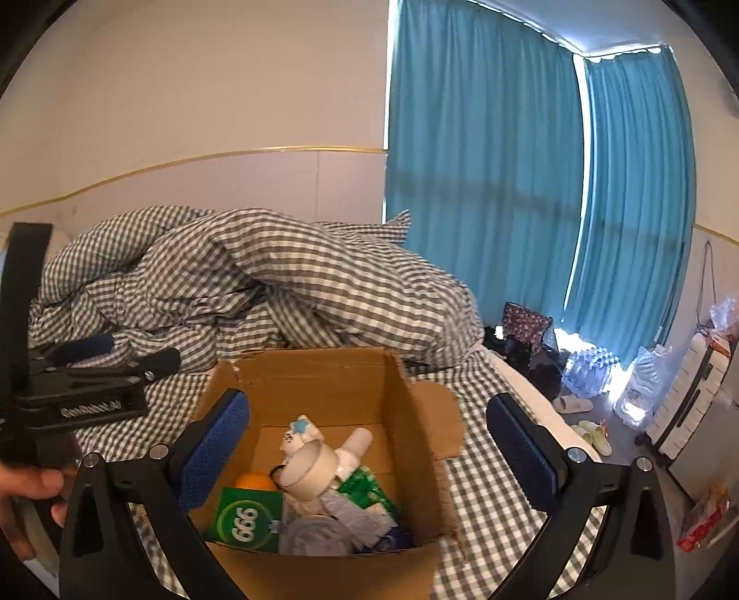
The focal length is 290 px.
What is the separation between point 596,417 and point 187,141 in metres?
2.616

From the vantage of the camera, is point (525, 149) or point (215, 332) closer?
point (215, 332)

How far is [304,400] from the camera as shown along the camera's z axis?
1.369 ft

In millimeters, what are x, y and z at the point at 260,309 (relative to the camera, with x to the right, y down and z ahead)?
(-224, -2, 559)

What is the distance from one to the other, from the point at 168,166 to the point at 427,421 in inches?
62.59

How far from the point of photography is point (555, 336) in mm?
1759

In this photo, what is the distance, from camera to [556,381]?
1.408 m

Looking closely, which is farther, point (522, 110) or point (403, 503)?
point (522, 110)

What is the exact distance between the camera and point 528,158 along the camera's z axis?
4.671 feet

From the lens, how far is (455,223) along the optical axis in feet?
5.025

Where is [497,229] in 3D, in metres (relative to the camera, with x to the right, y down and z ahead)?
(0.797, -0.502, 1.602)

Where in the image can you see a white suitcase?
[693, 397]

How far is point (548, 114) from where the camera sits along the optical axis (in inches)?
51.23

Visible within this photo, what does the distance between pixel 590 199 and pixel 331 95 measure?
1914mm

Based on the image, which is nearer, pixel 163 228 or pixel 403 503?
pixel 403 503

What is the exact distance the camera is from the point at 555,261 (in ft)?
5.780

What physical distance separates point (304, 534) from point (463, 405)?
35.9cm

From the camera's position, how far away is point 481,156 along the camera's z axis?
1.388 meters

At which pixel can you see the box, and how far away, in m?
(324, 383), 0.409 m
